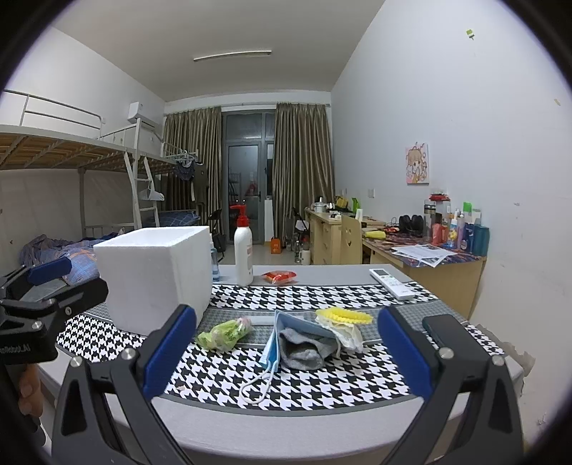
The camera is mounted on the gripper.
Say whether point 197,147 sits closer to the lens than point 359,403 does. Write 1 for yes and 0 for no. 0
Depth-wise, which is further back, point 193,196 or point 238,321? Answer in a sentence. Point 193,196 is farther.
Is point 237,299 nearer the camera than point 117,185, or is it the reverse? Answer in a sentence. It looks like point 237,299 is nearer.
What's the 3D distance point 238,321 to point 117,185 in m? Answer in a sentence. That's roughly 3.42 m.
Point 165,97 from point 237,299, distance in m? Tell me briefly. Looks like 4.78 m.
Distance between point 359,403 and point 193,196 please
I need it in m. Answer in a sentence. The distance is about 3.78 m.
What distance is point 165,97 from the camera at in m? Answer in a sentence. It's about 3.23 m away.
